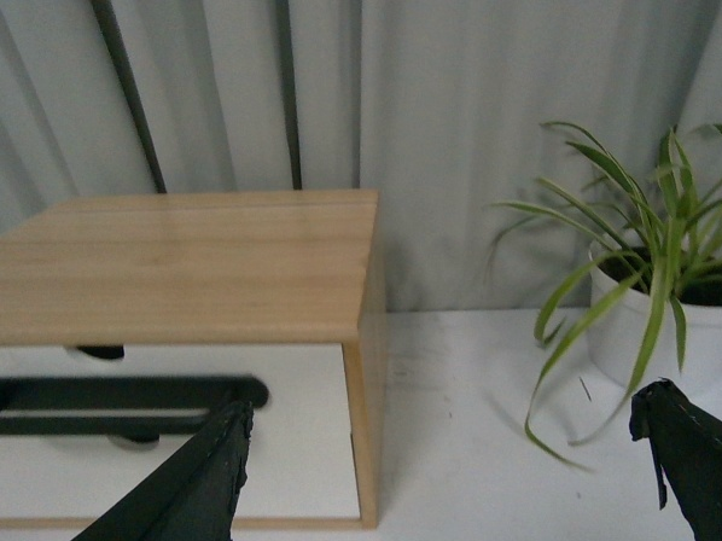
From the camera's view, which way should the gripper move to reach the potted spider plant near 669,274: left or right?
Right
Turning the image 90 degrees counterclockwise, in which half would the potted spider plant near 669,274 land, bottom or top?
Top
